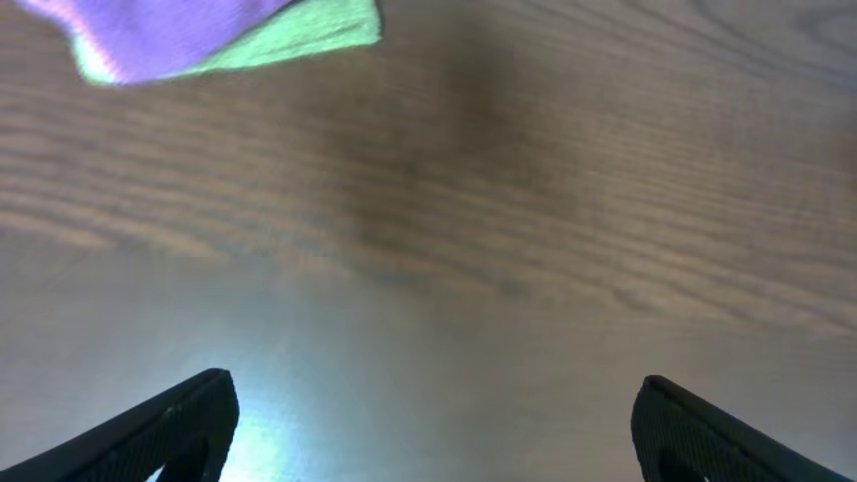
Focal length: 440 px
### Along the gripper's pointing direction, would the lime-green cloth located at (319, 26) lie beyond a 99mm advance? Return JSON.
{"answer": true}

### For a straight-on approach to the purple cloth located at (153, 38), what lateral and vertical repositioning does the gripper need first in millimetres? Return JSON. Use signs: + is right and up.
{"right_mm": -121, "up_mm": 69}

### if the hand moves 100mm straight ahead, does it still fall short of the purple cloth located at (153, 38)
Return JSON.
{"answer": true}

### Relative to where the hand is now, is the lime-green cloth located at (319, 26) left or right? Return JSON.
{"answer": "left"}

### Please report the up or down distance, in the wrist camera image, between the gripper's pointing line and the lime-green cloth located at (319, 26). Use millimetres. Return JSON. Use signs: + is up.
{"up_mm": 74}

